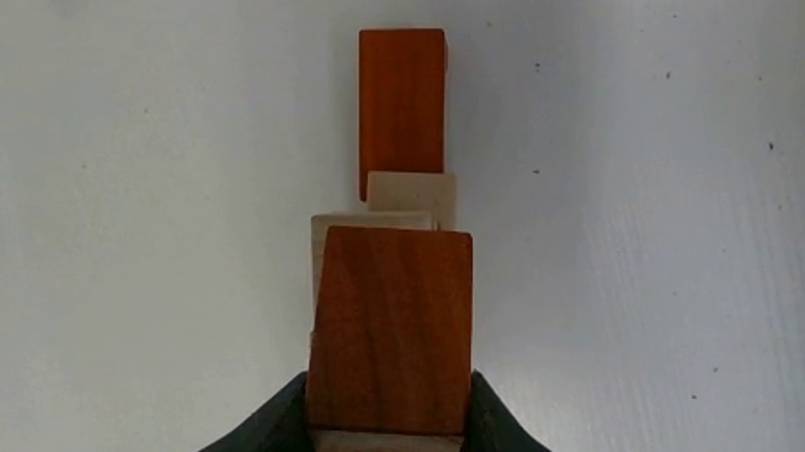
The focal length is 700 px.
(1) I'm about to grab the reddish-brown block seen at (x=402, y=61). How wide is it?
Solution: Roughly 2.9 centimetres.
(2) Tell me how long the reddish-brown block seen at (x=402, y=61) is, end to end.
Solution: It comes to about 4.8 centimetres.
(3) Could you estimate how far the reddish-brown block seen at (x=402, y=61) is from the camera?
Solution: The depth is 24.2 centimetres.
